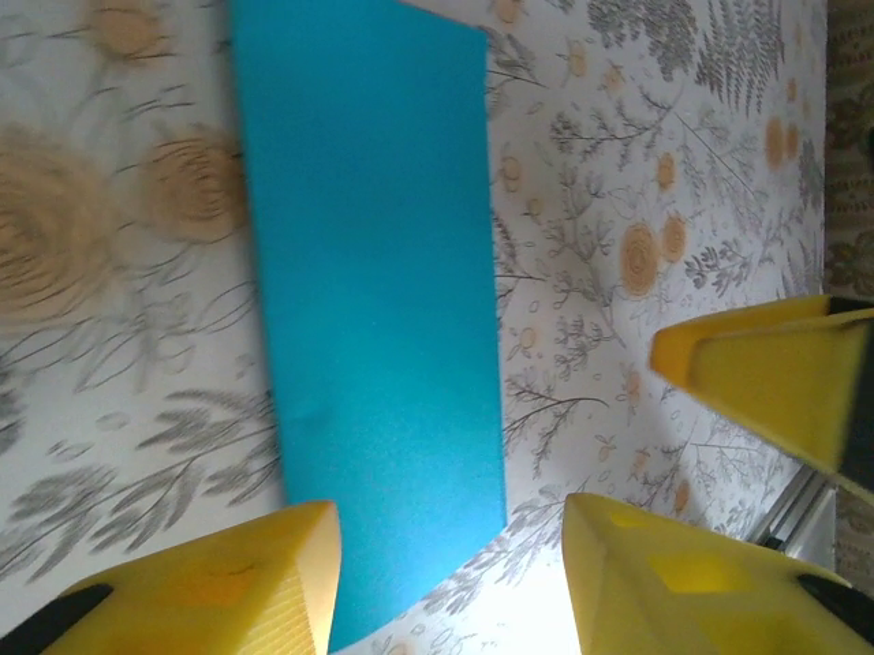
Prompt: Along the approach direction, how far must the gripper still advance to reach the teal paper sheet @ (x=362, y=92)?
a. 108 millimetres
b. 152 millimetres
Response: a. 108 millimetres

Prompt: With respect to the gripper, is the teal paper sheet @ (x=362, y=92) located on the left or on the right?
a. right
b. left
Response: b. left

